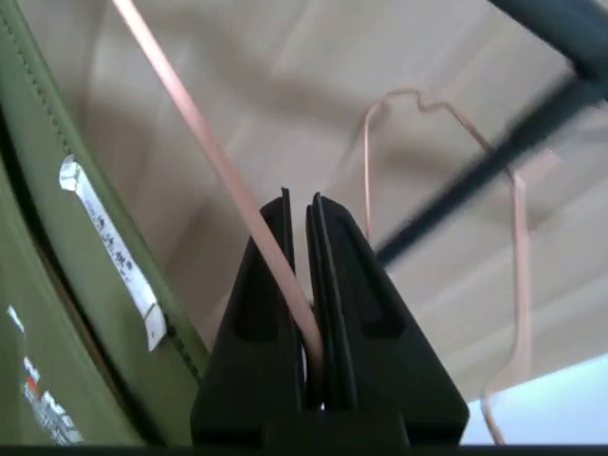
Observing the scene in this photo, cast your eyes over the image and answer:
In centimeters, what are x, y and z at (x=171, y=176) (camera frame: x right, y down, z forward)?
(-20.1, -7.8, 60.7)

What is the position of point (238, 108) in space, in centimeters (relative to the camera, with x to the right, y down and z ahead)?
(-8.6, -15.7, 53.1)

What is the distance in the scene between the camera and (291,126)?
0.561 metres

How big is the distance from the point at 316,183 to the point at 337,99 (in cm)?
15.0

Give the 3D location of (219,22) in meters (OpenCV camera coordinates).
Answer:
(-0.092, -0.223, 0.436)

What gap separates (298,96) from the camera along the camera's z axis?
0.523m

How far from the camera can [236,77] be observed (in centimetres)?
49.5

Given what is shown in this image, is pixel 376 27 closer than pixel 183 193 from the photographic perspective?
Yes

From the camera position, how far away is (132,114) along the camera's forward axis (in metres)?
0.517

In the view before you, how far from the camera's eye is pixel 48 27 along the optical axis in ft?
1.373

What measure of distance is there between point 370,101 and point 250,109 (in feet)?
0.512

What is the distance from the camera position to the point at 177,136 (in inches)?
21.87

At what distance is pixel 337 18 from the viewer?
44.3 cm

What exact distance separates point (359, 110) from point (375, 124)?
0.119ft

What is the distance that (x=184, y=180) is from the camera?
2.045ft

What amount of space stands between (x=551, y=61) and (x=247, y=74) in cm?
37.4

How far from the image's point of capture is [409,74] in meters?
0.512

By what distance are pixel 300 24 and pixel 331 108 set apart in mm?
122

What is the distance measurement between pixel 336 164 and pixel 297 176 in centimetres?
6.3
